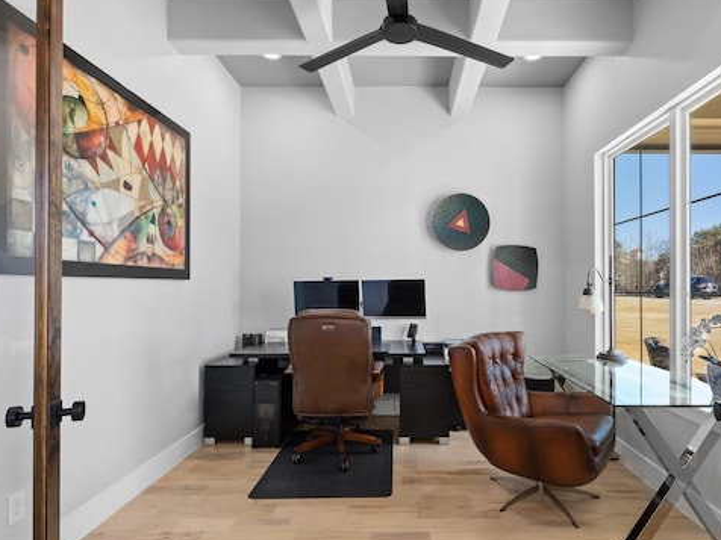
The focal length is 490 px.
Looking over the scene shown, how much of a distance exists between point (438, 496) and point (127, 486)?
5.69 feet

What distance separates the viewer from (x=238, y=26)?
10.6 ft

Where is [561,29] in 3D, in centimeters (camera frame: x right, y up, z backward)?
(128, 153, -309)

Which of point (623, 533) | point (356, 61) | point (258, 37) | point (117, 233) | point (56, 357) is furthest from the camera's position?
point (356, 61)

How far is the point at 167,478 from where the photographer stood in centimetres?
307

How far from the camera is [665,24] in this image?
2.70 m

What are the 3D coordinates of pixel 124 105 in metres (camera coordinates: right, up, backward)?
(-1.28, 0.90, -2.81)

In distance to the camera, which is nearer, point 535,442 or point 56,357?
point 56,357

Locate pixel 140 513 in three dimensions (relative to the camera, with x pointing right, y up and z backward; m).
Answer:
(-1.16, -1.30, -2.61)

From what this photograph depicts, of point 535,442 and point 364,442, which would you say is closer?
point 535,442

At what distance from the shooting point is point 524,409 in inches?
114

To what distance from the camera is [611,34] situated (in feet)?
10.1

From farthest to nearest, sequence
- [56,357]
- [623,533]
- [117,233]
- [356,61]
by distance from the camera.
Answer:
1. [356,61]
2. [117,233]
3. [623,533]
4. [56,357]

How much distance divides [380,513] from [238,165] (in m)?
3.16

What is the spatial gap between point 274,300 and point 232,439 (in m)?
1.25

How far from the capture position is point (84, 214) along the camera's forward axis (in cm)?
250

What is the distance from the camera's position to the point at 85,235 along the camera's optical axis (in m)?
2.49

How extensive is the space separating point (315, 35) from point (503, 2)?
1.13m

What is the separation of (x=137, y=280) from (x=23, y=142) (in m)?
1.42

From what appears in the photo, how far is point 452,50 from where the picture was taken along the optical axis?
2.69 m

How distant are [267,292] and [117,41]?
225 centimetres

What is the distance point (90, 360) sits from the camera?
97.9 inches

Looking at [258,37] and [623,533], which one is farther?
[258,37]
